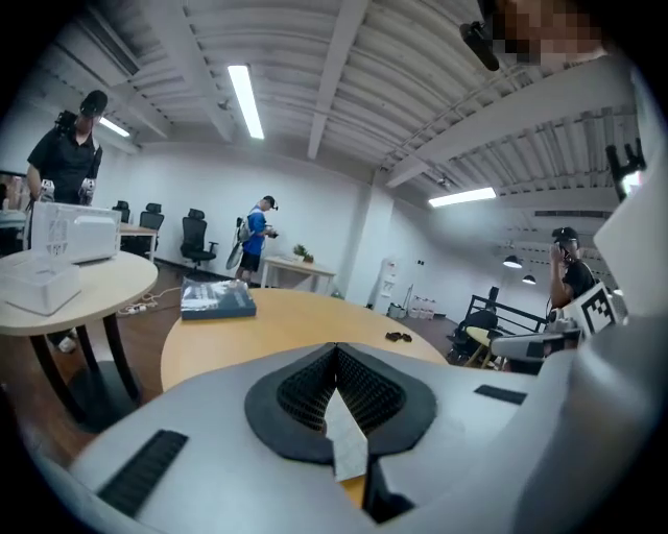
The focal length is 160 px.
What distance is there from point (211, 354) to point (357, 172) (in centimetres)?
347.7

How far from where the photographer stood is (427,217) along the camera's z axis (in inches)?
138.71

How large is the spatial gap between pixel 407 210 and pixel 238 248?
11.580 feet

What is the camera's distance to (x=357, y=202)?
3.096 m

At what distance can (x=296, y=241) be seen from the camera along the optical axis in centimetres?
295.8

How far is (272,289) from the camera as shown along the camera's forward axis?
2.939ft

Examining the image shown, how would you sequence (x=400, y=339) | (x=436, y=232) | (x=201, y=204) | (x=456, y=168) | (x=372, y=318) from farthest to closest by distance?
(x=436, y=232) > (x=201, y=204) > (x=456, y=168) > (x=372, y=318) > (x=400, y=339)

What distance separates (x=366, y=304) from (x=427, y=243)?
219.8cm

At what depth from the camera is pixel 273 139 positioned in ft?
7.999

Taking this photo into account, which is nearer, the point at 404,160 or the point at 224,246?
the point at 404,160

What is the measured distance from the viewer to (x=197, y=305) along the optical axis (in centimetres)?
39.8

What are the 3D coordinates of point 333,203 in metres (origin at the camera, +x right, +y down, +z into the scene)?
(-0.034, -1.243, 2.991)

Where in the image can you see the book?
[344,444]

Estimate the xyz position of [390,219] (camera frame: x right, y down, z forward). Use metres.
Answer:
(1.251, -1.054, 3.340)

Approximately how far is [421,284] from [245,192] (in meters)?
4.514

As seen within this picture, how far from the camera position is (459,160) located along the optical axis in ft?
5.924

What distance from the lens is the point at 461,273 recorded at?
4.066 meters

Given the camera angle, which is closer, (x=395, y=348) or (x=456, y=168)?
(x=395, y=348)
